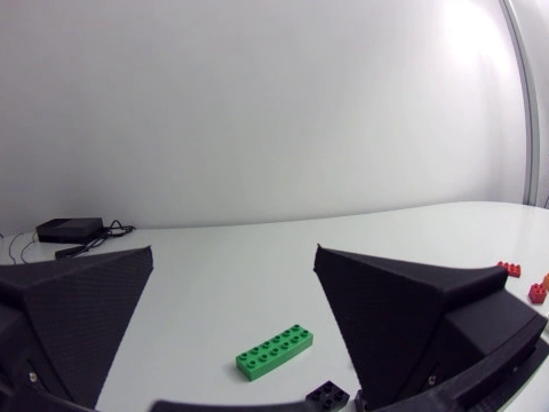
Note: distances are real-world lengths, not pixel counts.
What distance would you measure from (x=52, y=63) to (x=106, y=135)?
41.2 centimetres

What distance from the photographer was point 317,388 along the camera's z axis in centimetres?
21.1

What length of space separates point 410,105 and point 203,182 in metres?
0.747

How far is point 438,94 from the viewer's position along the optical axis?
763 mm

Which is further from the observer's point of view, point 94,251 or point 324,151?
point 324,151

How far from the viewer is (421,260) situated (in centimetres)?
48.1

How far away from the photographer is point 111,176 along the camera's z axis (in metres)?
0.733

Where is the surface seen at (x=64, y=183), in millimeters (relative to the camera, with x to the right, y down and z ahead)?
(-756, -69, 716)

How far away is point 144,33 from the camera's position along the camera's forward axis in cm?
61.5

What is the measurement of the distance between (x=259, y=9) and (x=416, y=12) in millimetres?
620

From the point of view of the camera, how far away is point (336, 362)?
26.7 centimetres

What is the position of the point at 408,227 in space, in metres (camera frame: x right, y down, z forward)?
(0.387, 0.065, 0.673)

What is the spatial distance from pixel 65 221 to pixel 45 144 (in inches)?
12.45

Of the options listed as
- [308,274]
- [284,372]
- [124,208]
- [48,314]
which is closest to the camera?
[48,314]

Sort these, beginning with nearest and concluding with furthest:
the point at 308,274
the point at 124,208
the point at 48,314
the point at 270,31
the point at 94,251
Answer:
the point at 48,314 → the point at 308,274 → the point at 94,251 → the point at 270,31 → the point at 124,208

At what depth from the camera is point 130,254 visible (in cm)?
8.7

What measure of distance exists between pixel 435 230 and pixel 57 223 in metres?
1.167

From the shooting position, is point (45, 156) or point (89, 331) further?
point (45, 156)

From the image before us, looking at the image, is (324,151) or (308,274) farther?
(324,151)

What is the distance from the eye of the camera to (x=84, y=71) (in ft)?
2.024

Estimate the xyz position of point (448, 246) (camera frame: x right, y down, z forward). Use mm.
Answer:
(424, 103, 518)

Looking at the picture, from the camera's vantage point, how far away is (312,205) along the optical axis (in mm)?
823

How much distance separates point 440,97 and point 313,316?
35.10 inches
